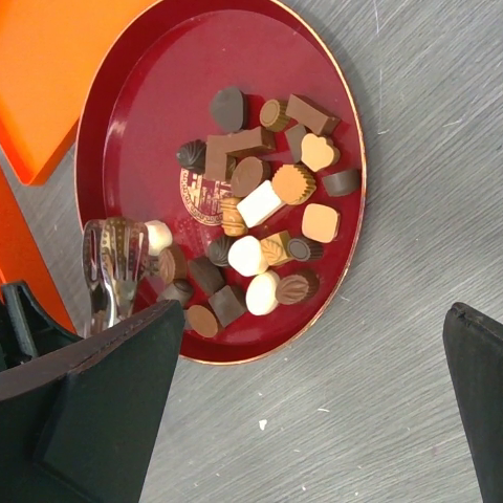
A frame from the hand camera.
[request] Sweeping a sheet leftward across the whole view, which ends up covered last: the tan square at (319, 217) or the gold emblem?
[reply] The gold emblem
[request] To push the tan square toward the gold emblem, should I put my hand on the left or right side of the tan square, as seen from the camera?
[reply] Right
